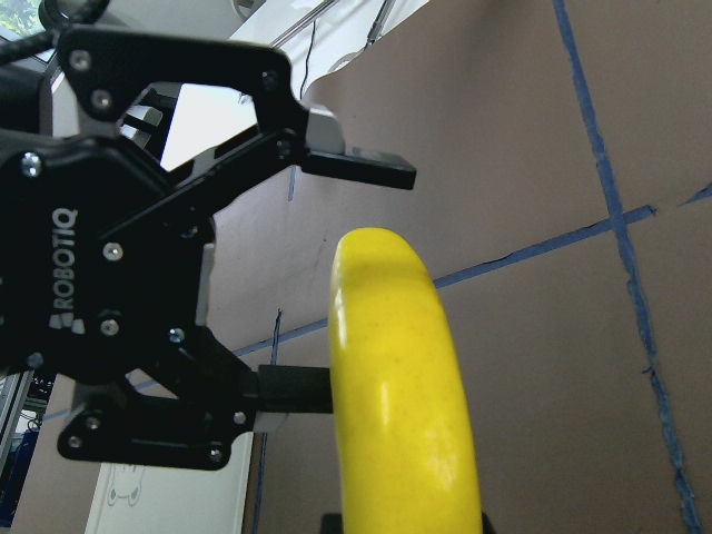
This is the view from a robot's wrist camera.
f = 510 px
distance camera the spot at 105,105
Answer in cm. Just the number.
14.7
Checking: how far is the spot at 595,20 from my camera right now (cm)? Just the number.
45.8
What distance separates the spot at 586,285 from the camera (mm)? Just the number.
374
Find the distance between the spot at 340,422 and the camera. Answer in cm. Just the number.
13.8
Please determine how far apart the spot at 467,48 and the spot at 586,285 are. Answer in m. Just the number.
0.321
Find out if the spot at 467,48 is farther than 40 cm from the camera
yes
